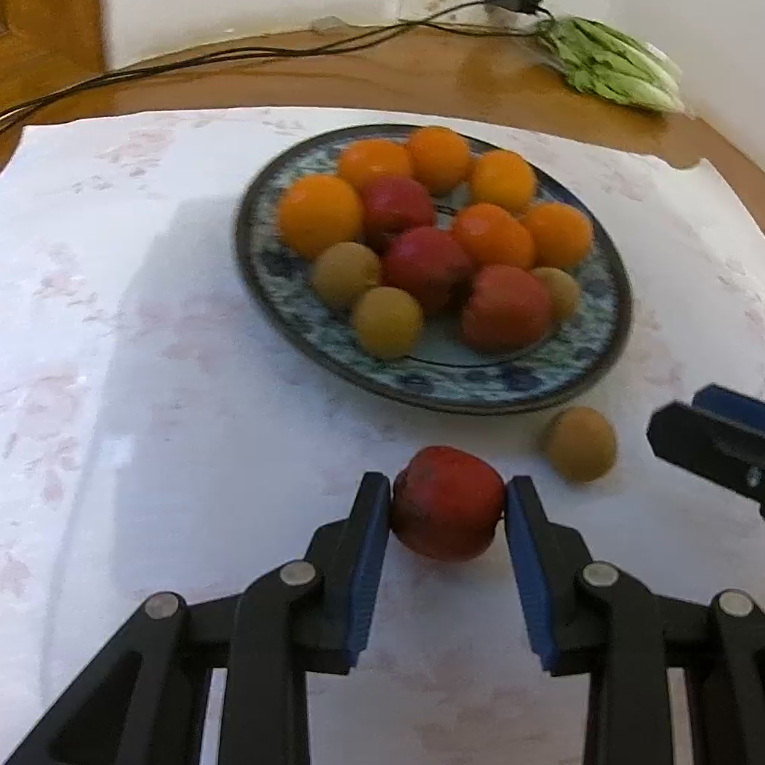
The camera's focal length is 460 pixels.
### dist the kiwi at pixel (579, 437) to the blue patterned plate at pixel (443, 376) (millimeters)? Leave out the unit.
52

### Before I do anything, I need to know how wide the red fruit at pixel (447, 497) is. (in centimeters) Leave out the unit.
2.8

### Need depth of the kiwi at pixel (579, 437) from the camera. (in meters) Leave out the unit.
0.147

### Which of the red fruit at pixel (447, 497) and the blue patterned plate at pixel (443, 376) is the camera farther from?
blue patterned plate

